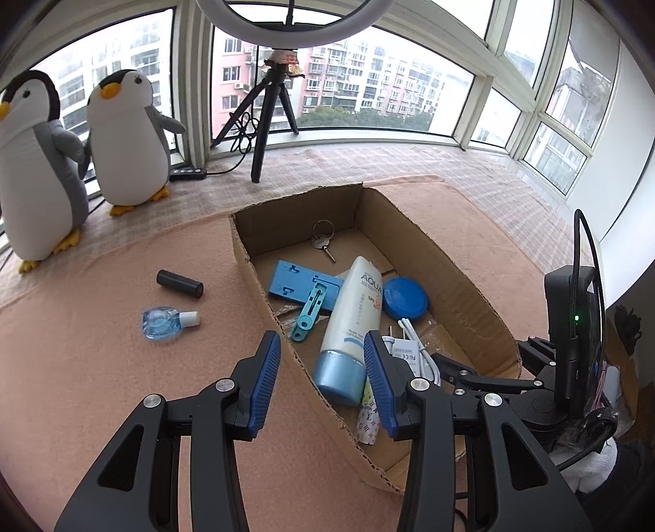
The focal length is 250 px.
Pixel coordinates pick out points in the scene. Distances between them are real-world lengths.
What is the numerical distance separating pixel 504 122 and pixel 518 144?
22.3 cm

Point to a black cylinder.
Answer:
(180,283)

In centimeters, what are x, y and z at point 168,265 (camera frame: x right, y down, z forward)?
(-16.9, -0.8, 24.0)

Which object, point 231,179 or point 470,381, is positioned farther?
point 231,179

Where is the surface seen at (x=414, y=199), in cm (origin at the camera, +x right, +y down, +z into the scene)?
(15.9, -12.7, 40.5)

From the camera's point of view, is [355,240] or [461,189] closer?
[355,240]

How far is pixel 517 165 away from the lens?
97.5cm

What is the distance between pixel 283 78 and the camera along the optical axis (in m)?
0.302

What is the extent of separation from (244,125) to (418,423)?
1.416ft

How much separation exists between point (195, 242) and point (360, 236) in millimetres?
199

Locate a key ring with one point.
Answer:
(324,237)

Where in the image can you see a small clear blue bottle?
(168, 322)

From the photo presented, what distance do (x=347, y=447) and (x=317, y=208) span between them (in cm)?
22.6

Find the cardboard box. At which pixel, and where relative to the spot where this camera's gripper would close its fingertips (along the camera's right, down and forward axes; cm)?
(448, 264), offset (12.1, -4.2, 9.2)

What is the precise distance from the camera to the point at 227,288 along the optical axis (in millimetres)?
236

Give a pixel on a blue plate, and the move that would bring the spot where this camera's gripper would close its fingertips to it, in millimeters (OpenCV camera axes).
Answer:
(295, 282), offset (-25, -25, 102)

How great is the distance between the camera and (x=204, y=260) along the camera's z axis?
0.831 ft

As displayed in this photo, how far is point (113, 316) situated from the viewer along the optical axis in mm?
188

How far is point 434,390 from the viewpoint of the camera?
0.072 meters

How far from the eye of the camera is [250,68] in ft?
1.097

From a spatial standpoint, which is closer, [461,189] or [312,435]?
[312,435]

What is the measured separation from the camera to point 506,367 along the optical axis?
17.5 centimetres

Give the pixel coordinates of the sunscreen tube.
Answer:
(352, 323)
